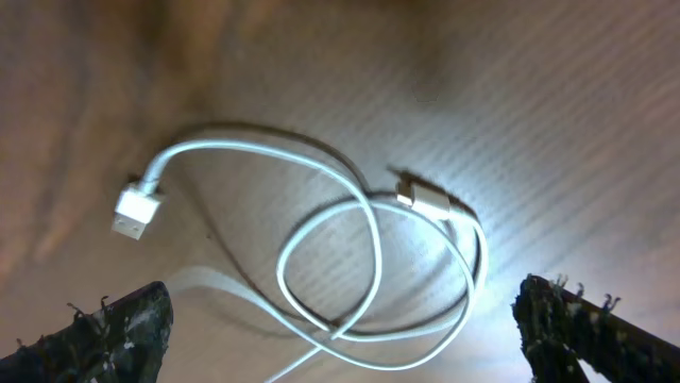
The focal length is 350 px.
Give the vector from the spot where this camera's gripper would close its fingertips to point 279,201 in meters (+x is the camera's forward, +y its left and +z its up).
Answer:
(0.050, 0.024, 0.030)

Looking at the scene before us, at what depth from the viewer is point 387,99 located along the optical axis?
0.122 meters

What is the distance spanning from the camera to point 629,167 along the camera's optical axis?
0.434 ft

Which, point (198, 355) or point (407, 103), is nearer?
point (407, 103)

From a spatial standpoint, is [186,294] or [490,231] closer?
[490,231]

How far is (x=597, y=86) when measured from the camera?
0.117 metres

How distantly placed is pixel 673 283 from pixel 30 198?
29.6 cm

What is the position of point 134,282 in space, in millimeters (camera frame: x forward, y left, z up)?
(173, 102, -47)

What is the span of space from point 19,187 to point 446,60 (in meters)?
0.179

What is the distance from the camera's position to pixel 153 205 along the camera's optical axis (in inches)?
5.71

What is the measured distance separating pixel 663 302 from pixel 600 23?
0.147 m

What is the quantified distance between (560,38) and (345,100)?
2.82 inches

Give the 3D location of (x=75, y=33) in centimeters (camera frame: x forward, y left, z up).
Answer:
(11.3, 8.6, 5.2)

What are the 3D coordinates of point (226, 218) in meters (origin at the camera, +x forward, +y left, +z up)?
(0.151, 0.048, -0.012)

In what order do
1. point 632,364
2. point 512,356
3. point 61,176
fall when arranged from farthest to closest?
point 512,356 → point 61,176 → point 632,364

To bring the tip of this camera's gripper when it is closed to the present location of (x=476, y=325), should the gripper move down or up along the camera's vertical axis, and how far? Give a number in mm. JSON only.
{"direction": "down", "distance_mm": 36}

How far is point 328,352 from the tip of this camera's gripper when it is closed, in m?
0.118

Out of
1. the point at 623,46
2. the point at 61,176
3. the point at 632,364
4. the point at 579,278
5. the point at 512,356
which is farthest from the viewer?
the point at 512,356

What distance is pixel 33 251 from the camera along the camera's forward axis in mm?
164

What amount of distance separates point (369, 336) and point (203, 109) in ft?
0.467

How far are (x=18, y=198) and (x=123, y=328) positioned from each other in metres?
0.119

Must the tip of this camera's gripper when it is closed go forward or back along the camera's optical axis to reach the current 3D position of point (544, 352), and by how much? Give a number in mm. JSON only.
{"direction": "back", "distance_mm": 20}

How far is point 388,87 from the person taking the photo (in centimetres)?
11.9

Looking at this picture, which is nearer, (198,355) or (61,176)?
(61,176)

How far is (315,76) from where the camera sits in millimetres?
118

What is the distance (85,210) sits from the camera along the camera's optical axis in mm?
151

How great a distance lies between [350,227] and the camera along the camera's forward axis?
15.0cm
